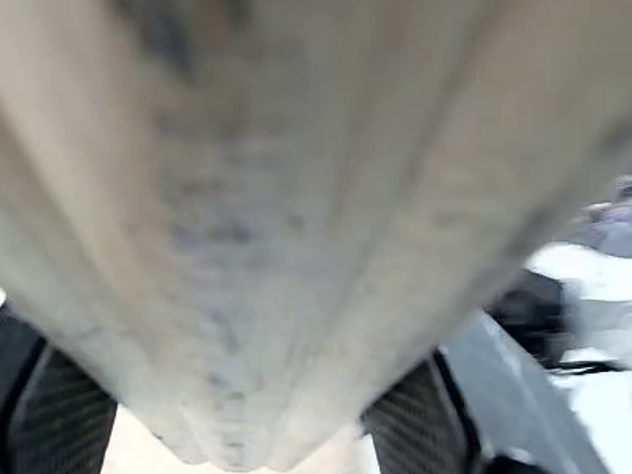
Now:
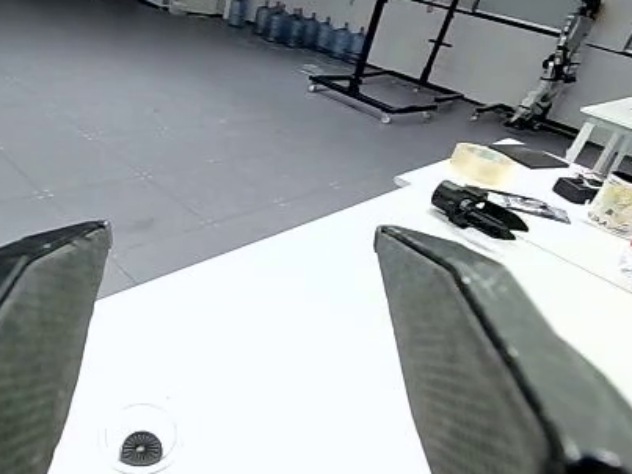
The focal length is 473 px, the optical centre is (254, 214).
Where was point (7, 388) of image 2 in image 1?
on the gripper
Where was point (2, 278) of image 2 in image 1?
on the gripper
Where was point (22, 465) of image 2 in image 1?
on the gripper
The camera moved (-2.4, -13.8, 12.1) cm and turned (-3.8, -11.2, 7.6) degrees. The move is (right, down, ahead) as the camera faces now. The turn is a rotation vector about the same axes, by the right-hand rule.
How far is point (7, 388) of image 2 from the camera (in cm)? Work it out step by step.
In image 1: it moves with the camera, so can't triangulate
Depth ≈ 6.2 cm
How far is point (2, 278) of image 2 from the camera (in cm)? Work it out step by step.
In image 1: it moves with the camera, so can't triangulate
Depth ≈ 6.6 cm
